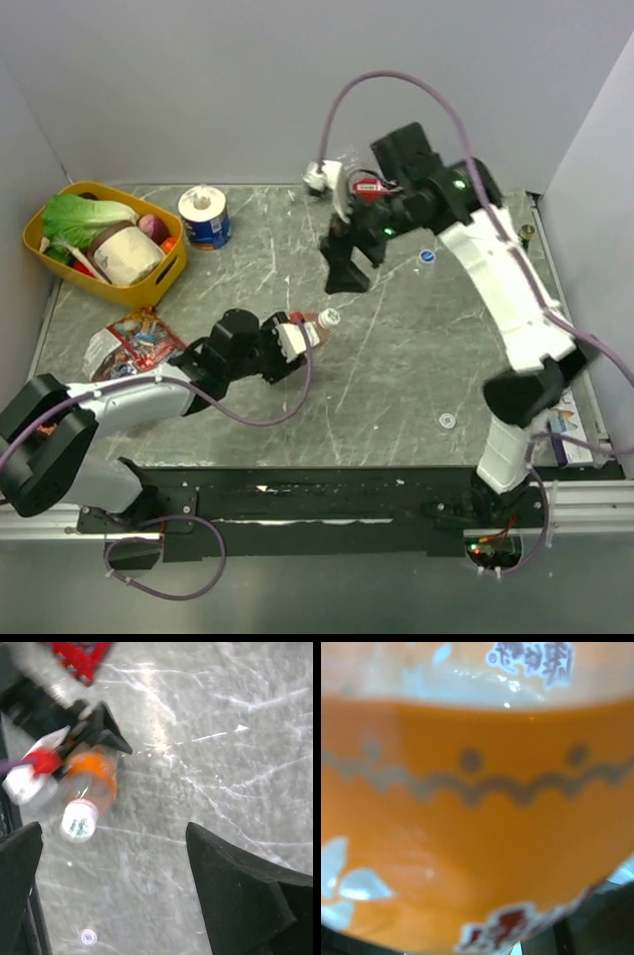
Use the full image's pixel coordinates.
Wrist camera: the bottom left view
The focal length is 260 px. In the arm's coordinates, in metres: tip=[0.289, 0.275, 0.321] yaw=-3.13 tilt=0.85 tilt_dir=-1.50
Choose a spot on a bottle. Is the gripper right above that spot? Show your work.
Bottle: at (96, 774)
Where the gripper would land: (133, 803)
Error right in the image ≈ -0.028 m
Error up in the image ≈ 0.037 m
Image right, in the arm's axes = (cos(yaw), sin(yaw)) = (cos(-3.13), sin(-3.13)) = (-1.000, -0.012)
Image up, in the arm's axes = (-sin(yaw), cos(yaw)) = (0.012, -1.000)
Move = error right × image right + error up × image up = -0.028 × (-1.000, -0.012) + 0.037 × (0.012, -1.000) = (0.028, -0.037) m
Goal = tip + move = (0.289, 0.275) + (0.028, -0.037) = (0.317, 0.238) m
Length of the move = √(0.028² + (-0.037)²) = 0.046 m
Lined up (within 0.02 m)? 0.046 ≥ 0.02, so no
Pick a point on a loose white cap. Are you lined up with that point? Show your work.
Loose white cap: at (88, 937)
Where the gripper would land: (133, 803)
Error right in the image ≈ -0.085 m
Error up in the image ≈ -0.252 m
Image right, in the arm's axes = (cos(yaw), sin(yaw)) = (cos(-3.13), sin(-3.13)) = (-1.000, -0.012)
Image up, in the arm's axes = (-sin(yaw), cos(yaw)) = (0.012, -1.000)
Move = error right × image right + error up × image up = -0.085 × (-1.000, -0.012) + (-0.252) × (0.012, -1.000) = (0.082, 0.253) m
Goal = tip + move = (0.289, 0.275) + (0.082, 0.253) = (0.371, 0.528) m
Length of the move = √(0.082² + 0.253²) = 0.266 m
Lined up (within 0.02 m)? 0.266 ≥ 0.02, so no
